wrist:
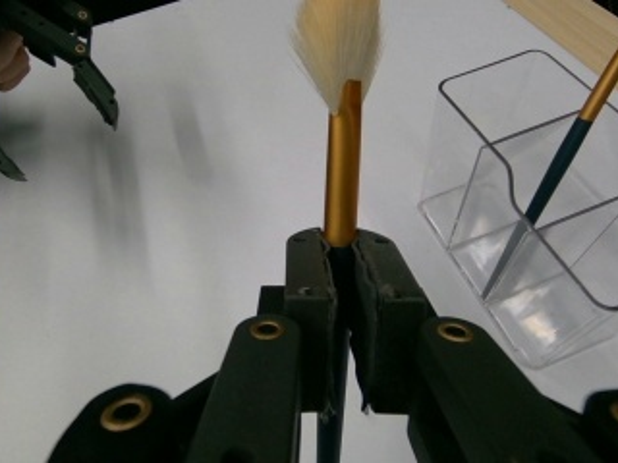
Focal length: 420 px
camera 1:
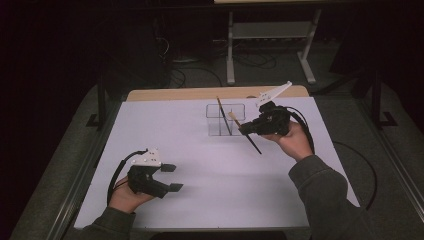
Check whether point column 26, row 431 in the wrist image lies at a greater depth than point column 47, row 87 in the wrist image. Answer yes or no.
no
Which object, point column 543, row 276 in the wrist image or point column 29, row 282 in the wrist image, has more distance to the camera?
point column 29, row 282 in the wrist image
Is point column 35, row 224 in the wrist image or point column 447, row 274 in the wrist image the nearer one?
point column 447, row 274 in the wrist image
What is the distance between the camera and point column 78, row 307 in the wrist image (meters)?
0.279 meters
